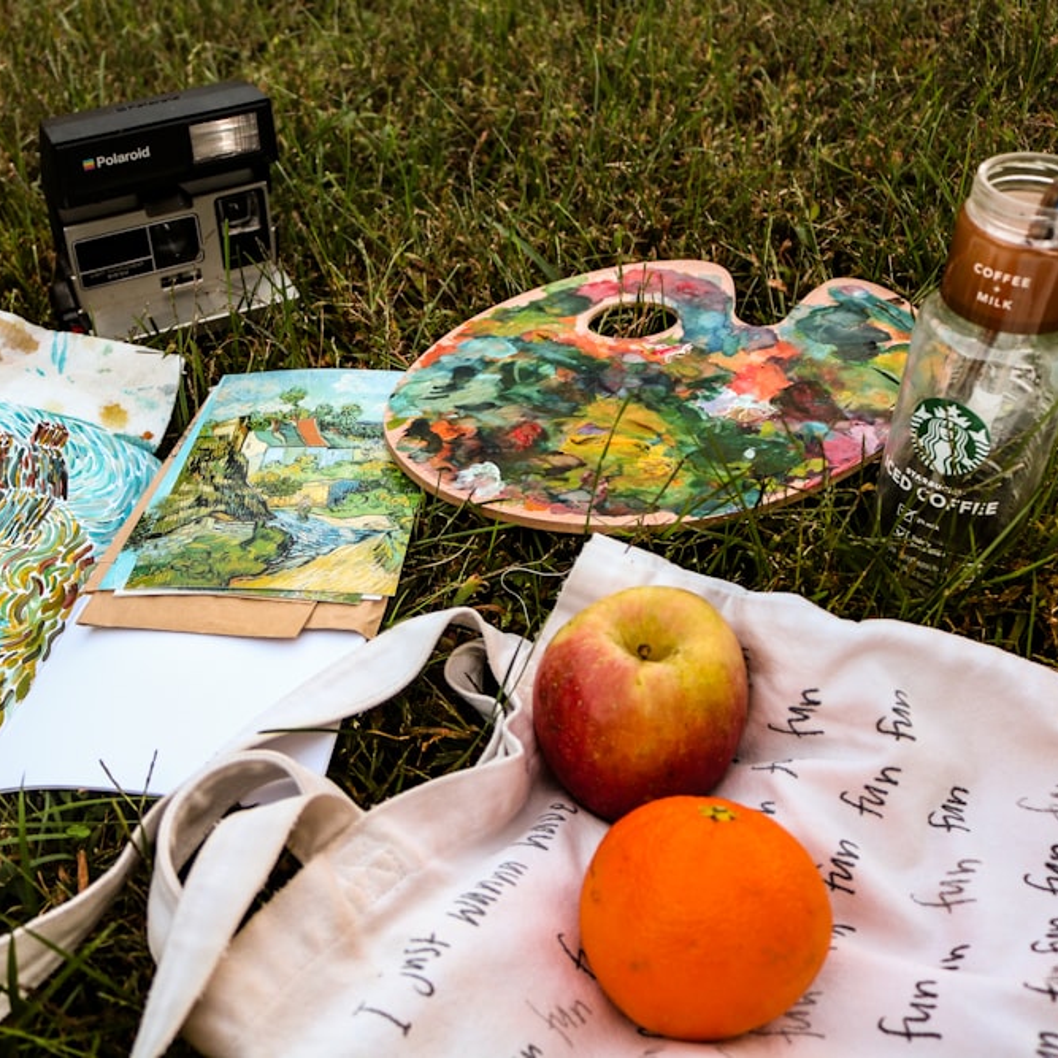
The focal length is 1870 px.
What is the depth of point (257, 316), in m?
0.995
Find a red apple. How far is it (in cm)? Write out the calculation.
Position in the image: (640, 698)
Opposite edges: (578, 800), (705, 600)
Apparent size = √((705 − 578)² + (800 − 600)²) = 237 px
Real size ≈ 8.6 cm
Depth = focal length × real size / apparent size = 1870 × 8.6 / 237 = 67.9 cm
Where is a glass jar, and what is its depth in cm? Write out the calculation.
Position in the image: (992, 367)
Opposite edges: (922, 582), (1055, 157)
Apparent size = √((1055 − 922)² + (582 − 157)²) = 445 px
Real size ≈ 17.4 cm
Depth = focal length × real size / apparent size = 1870 × 17.4 / 445 = 73.1 cm
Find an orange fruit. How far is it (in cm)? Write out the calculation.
Position in the image: (701, 917)
Opposite edges: (590, 866), (819, 971)
Apparent size = √((819 − 590)² + (971 − 866)²) = 252 px
Real size ≈ 8.1 cm
Depth = focal length × real size / apparent size = 1870 × 8.1 / 252 = 60.1 cm
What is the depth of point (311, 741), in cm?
73.6
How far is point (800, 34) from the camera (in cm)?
117.1
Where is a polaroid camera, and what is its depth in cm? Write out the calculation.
Position in the image: (162, 210)
Opposite edges: (83, 330), (241, 83)
Apparent size = √((241 − 83)² + (330 − 83)²) = 293 px
Real size ≈ 14.9 cm
Depth = focal length × real size / apparent size = 1870 × 14.9 / 293 = 95.1 cm
